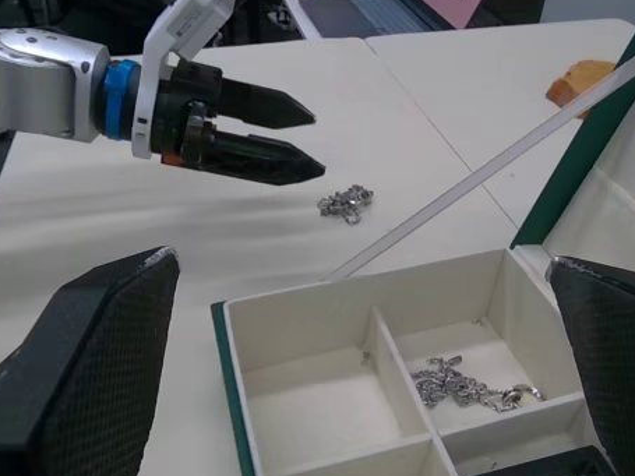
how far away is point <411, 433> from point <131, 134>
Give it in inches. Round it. Somewhere around 9 in.
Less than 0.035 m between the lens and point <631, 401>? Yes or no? no
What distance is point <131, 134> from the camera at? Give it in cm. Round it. It's roughly 33 cm from the lens.
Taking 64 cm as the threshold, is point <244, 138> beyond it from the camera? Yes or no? no
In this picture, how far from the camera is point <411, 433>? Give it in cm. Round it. Its depth is about 27 cm.
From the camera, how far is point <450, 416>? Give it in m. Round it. It's about 0.29 m away.
